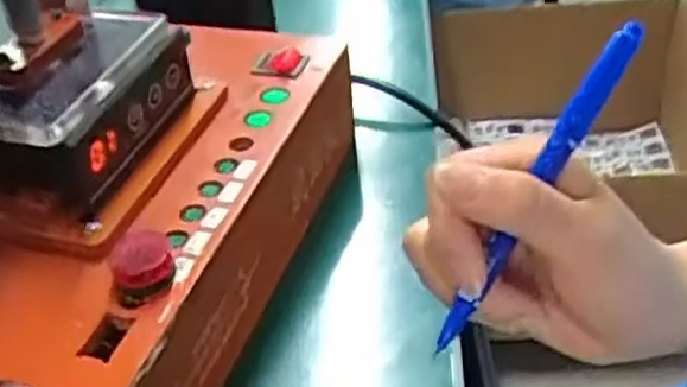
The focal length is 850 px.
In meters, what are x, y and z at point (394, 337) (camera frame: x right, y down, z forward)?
(0.027, 0.076, 0.454)

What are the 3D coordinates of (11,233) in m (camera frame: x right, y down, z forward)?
(-0.160, 0.019, 0.404)

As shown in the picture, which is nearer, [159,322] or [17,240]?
[159,322]

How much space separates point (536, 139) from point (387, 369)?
133.6 cm

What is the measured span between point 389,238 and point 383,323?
5.2 centimetres

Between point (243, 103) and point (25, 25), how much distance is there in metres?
0.13

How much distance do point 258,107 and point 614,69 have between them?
0.23 m

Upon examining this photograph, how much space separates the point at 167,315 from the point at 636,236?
0.636 feet

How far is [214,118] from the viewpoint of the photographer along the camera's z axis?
1.565 feet

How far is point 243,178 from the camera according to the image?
438 mm

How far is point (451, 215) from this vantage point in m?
0.29

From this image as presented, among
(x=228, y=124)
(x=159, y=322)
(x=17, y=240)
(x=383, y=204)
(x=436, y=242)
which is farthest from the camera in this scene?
(x=383, y=204)

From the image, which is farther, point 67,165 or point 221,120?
point 221,120

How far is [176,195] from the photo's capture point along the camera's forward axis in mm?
423

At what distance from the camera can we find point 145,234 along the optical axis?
378mm

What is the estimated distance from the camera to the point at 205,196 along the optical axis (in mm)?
425

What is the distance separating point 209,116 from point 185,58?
0.04m

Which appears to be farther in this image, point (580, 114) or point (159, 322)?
point (159, 322)

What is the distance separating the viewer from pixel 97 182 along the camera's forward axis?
40.6 centimetres

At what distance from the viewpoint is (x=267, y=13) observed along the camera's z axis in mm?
670

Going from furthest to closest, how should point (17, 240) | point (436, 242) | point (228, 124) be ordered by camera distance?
point (228, 124)
point (17, 240)
point (436, 242)

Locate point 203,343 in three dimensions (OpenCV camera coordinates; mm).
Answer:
(-67, 72, 405)

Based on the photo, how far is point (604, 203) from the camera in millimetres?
305
